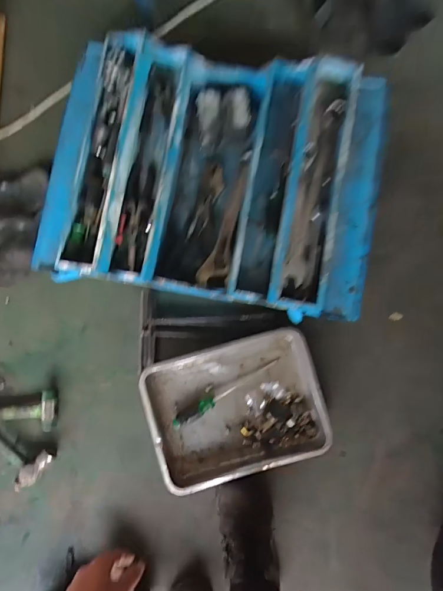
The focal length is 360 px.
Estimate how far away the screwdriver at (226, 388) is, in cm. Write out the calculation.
Edges: (178, 427), (275, 357)
Actual span across the line of sight ≈ 28.1 cm
Span in the image = sqrt((275 - 178)^2 + (427 - 357)^2) = 120 px
Depth = focal length * actual span / span in the image = 360 * 28.1 / 120 = 84.3 cm
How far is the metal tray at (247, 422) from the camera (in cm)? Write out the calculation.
Edges: (150, 438), (321, 389)
Actual span across the line of sight ≈ 41.2 cm
Span in the image = sqrt((321 - 150)^2 + (438 - 389)^2) = 178 px
Depth = focal length * actual span / span in the image = 360 * 41.2 / 178 = 83.3 cm
